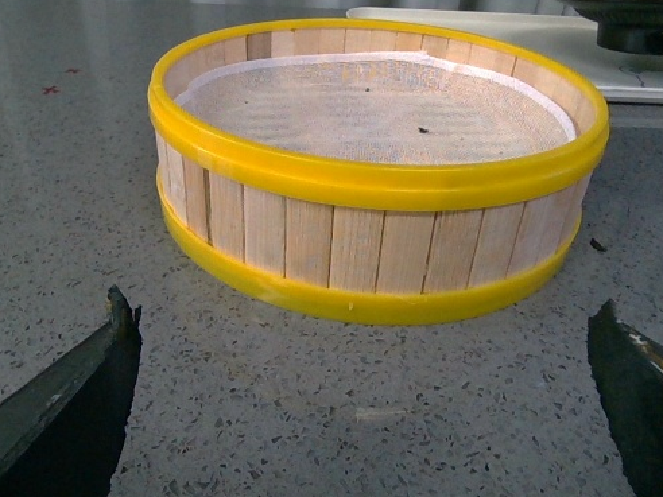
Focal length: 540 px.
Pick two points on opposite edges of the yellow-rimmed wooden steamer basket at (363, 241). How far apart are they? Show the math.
True size ~ 17.5 cm
Opposite edges: (158, 144), (582, 197)
Size in pixels = sqrt((582 - 158)**2 + (197 - 144)**2) = 427 px
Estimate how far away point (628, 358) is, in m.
0.09
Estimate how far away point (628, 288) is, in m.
0.23
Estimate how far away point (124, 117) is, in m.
0.37
